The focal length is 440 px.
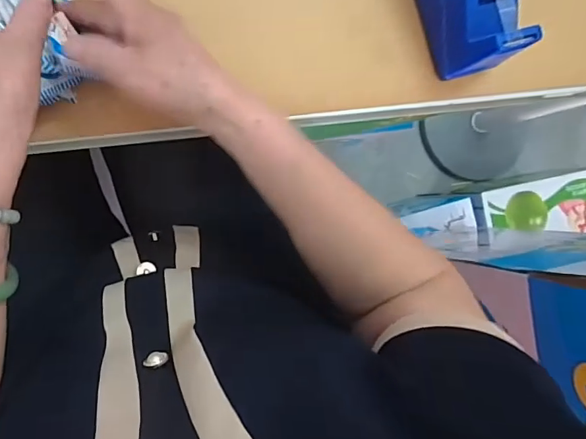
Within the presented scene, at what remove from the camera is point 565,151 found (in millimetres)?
1297

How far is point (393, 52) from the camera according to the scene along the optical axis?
448 millimetres

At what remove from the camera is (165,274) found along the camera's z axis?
370 mm

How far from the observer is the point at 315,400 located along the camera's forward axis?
0.872ft

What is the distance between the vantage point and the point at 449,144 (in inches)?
46.31

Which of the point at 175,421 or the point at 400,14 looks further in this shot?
the point at 400,14

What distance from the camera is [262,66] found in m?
0.515

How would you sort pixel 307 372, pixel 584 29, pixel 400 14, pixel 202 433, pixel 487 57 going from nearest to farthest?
pixel 202 433, pixel 307 372, pixel 487 57, pixel 400 14, pixel 584 29

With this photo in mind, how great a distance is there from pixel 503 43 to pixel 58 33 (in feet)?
1.150

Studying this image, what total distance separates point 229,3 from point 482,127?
847mm

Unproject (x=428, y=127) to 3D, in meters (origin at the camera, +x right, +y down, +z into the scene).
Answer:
(0.323, -0.235, 1.151)

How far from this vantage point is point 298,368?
0.955 feet

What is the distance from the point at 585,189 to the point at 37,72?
1.095 metres

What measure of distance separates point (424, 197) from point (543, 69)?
1.552 ft

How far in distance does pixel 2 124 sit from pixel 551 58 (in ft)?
2.092

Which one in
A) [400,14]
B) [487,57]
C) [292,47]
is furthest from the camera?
[292,47]

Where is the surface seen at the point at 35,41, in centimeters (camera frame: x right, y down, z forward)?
(-17.9, -12.4, 26.8)

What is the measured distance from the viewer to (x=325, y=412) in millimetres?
257

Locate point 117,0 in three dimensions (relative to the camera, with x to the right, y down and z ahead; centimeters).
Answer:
(-11.5, -14.4, 26.0)

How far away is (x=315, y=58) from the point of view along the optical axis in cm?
48.9

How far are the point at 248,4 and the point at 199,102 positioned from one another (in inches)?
11.44

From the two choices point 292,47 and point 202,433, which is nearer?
point 202,433
